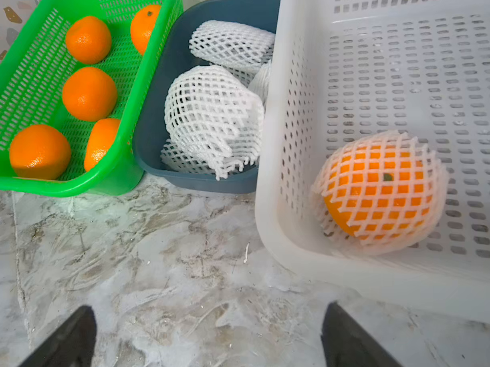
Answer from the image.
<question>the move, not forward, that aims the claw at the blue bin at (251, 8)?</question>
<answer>Translate 0.05 m right and 0.10 m up.</answer>
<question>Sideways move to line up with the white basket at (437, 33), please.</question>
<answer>Approximately 0.26 m right.</answer>
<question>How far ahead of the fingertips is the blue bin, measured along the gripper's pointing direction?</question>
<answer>Around 0.34 m forward.</answer>
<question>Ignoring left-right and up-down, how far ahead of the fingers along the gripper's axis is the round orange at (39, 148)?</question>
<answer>0.26 m more.</answer>
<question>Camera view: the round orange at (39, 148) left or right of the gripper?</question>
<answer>Confirmed: left.</answer>
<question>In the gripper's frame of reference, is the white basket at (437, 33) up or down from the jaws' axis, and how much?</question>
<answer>Move 0.08 m up.</answer>
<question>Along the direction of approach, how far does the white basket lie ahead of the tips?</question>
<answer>The white basket is 0.27 m ahead.</answer>
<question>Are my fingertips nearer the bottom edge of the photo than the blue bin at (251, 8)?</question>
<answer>Yes.</answer>
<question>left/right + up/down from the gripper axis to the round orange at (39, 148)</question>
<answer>The gripper should go 0.22 m left and 0.05 m down.</answer>
